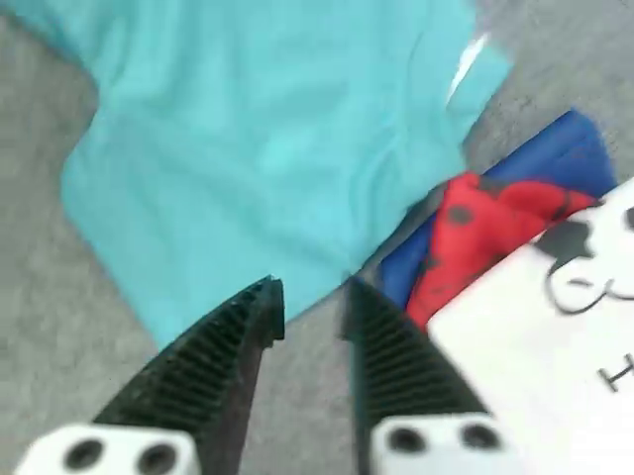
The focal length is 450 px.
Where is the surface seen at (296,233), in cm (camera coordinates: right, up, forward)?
(-0.7, 0.0, 22.7)

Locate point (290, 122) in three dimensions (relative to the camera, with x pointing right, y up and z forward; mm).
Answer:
(-10, 54, 218)

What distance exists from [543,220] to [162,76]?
0.189m

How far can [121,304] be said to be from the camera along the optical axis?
0.217 metres

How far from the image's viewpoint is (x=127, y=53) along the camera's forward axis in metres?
0.200

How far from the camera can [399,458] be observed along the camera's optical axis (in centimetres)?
7.2

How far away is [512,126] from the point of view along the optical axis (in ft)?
0.783

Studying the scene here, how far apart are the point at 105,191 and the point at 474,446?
18.8 cm

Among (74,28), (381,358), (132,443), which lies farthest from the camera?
(74,28)

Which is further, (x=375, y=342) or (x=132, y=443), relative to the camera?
(x=375, y=342)

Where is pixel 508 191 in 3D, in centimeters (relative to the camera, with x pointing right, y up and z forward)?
(9.2, 2.0, 21.0)

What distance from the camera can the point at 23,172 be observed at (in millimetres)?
201

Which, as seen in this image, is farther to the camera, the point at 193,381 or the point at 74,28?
the point at 74,28

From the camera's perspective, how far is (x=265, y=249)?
22.5cm

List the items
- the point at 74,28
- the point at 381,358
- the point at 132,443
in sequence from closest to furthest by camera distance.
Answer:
the point at 132,443, the point at 381,358, the point at 74,28

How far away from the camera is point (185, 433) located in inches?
3.11

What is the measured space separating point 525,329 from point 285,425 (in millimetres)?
132

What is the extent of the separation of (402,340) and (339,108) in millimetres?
146

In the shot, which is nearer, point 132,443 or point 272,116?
point 132,443

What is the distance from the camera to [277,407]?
0.790 ft

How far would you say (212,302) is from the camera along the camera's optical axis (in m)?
0.225

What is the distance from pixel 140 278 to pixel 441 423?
17.4 cm

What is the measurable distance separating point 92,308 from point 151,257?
0.036m
